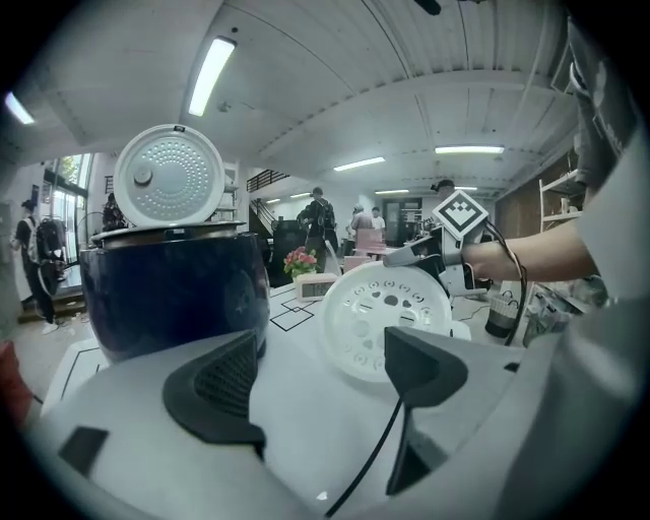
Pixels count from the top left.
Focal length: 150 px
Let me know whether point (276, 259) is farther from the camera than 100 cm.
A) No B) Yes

B)

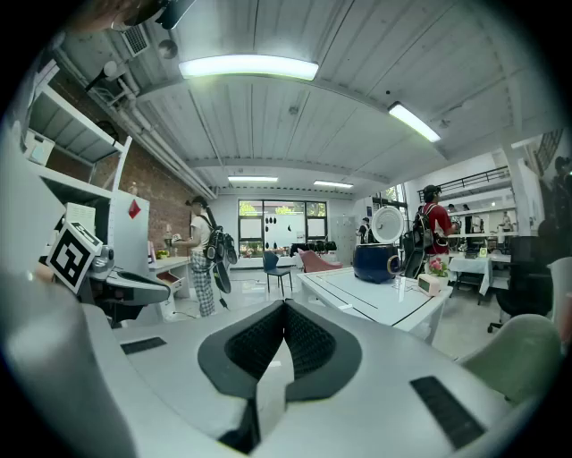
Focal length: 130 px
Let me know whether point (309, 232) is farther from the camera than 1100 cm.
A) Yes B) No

B)

